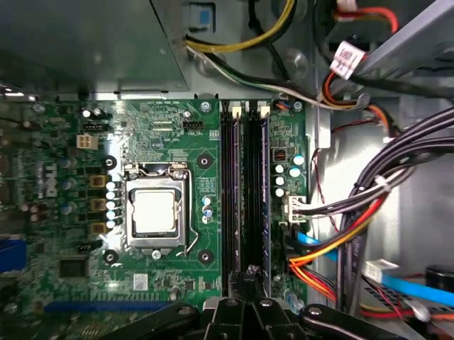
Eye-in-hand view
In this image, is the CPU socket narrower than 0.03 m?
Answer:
No
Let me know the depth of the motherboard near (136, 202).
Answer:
0.217 m
